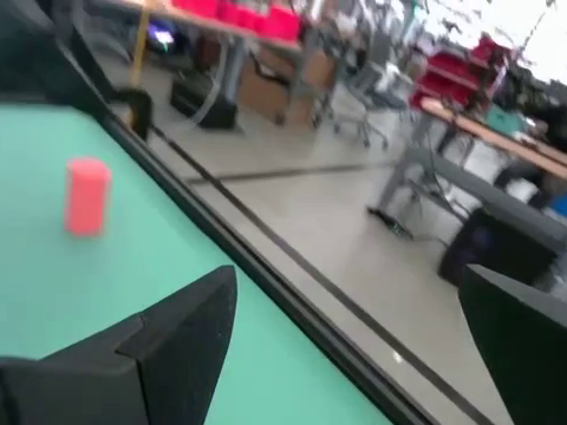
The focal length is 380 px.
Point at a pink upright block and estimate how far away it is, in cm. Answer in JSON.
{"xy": [86, 196], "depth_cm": 30.8}
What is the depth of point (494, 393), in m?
1.621
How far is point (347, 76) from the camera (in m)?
3.672
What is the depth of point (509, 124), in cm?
206.6
